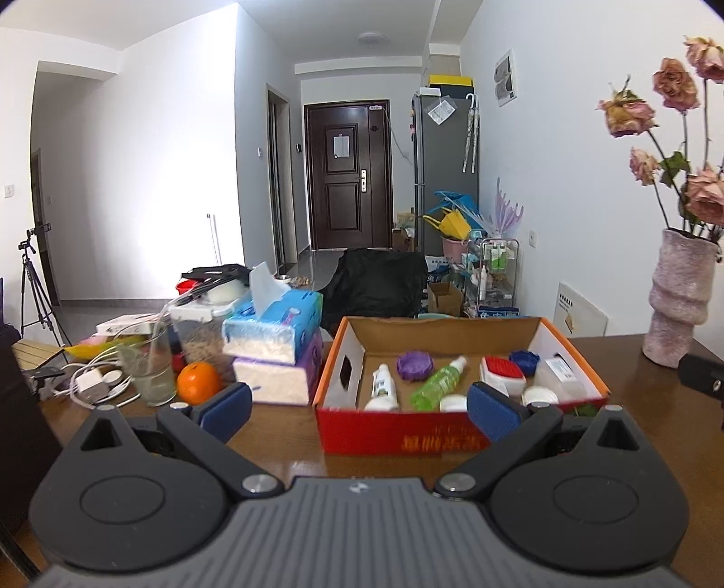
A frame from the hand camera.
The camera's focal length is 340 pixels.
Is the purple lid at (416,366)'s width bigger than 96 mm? no
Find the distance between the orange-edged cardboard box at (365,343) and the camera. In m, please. 0.538 m
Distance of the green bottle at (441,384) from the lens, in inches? 16.3 in
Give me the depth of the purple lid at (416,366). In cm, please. 47.3 cm
